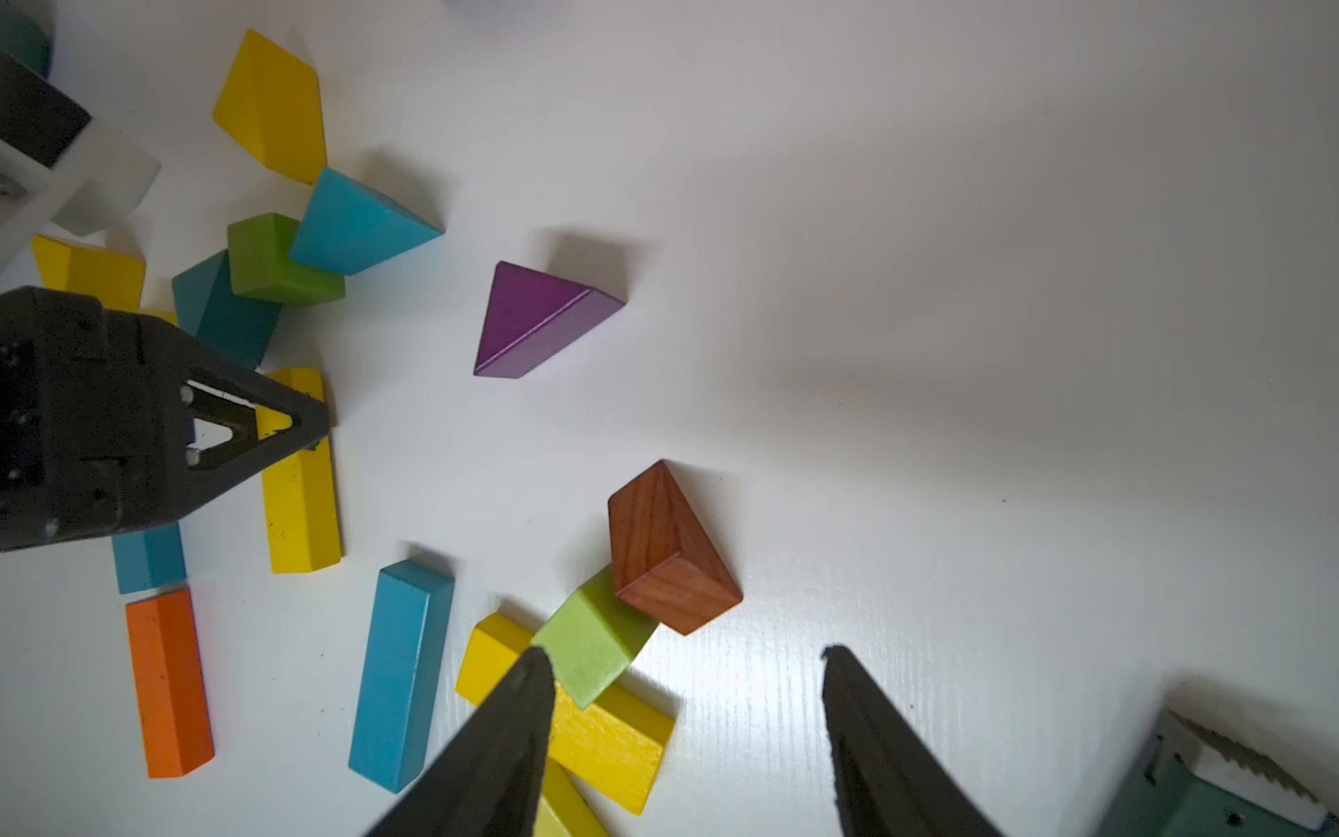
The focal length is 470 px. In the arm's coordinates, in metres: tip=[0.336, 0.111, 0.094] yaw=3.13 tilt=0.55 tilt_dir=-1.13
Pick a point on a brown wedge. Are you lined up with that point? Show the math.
Brown wedge: at (670, 552)
Going straight down, the gripper lands at: (738, 562)
Error right in the image ≈ -0.019 m
Error up in the image ≈ 0.009 m
Image right, in the arm's axes = (cos(yaw), sin(yaw)) = (cos(3.13), sin(3.13)) = (-1.000, 0.012)
Image up, in the arm's axes = (-sin(yaw), cos(yaw)) = (-0.012, -1.000)
Move = error right * image right + error up * image up = -0.019 * (-1.000, 0.012) + 0.009 * (-0.012, -1.000) = (0.019, -0.009) m
Target = tip + move = (0.336, 0.111) + (0.019, -0.009) = (0.355, 0.102) m
Length of the move = sqrt(0.019^2 + (-0.009)^2) = 0.021 m
Lined up (within 0.02 m)? 0.021 >= 0.02, so no
